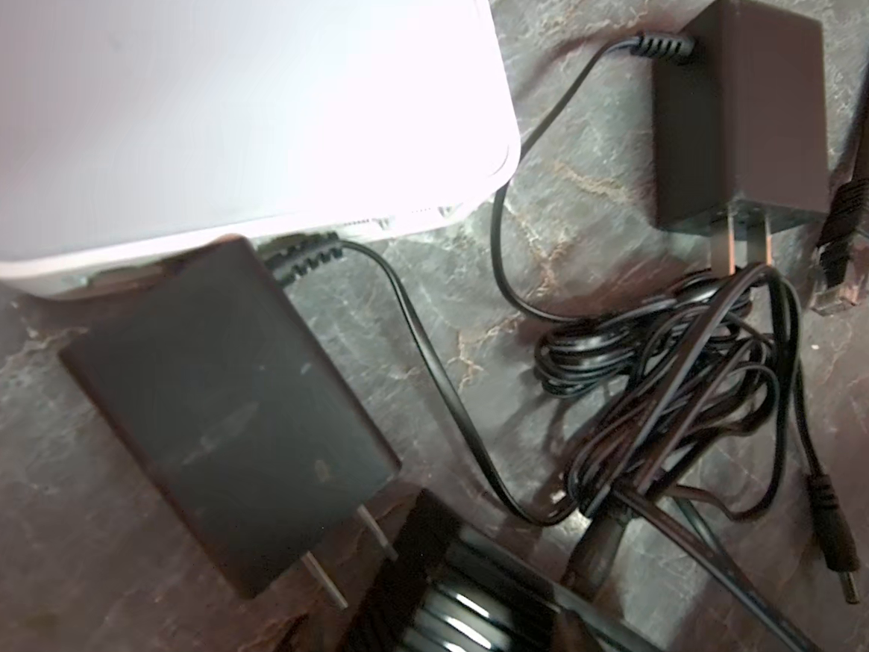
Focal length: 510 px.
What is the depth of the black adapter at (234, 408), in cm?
8.1
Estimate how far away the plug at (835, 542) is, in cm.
16.0
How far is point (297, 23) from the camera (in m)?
0.095
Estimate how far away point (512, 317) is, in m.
0.129
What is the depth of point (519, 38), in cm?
13.4
